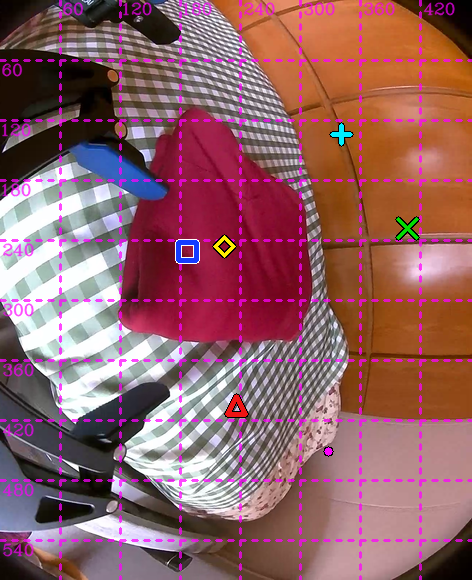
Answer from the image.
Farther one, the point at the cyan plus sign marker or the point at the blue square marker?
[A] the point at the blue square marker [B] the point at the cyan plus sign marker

[B]

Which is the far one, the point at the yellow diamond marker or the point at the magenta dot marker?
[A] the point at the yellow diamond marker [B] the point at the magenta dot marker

[B]

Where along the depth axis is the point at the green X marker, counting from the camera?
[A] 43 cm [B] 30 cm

[A]

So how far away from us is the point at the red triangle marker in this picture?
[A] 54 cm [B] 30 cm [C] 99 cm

[B]

